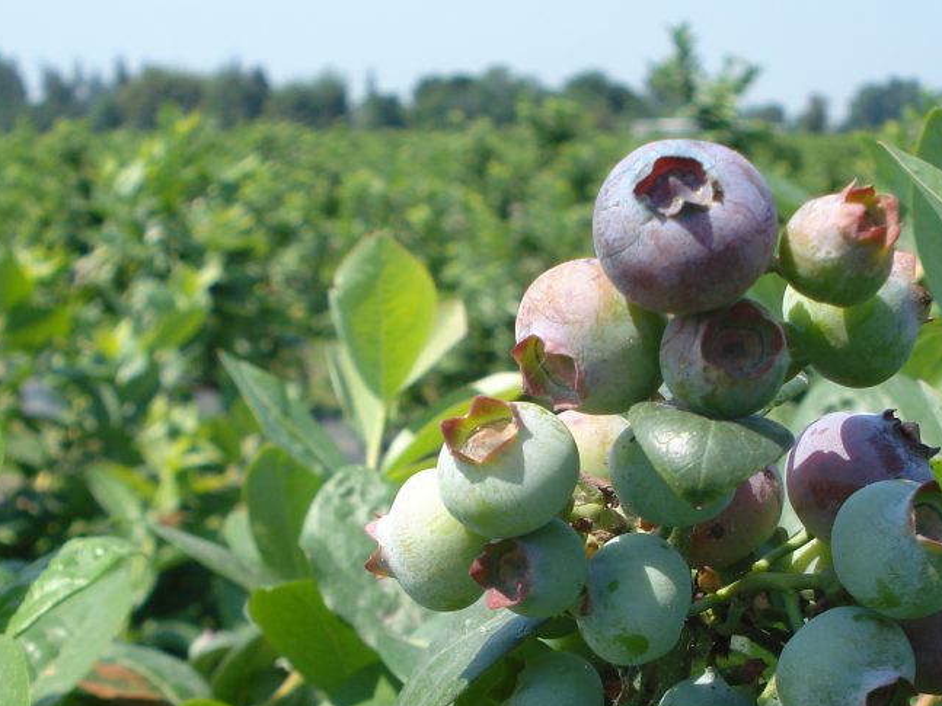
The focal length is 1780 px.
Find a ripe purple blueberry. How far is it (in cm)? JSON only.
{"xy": [685, 226], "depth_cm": 15.1}
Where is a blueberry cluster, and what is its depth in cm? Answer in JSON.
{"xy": [671, 552], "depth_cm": 16.0}
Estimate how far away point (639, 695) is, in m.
0.173
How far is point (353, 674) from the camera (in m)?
0.242
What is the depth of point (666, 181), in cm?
15.4
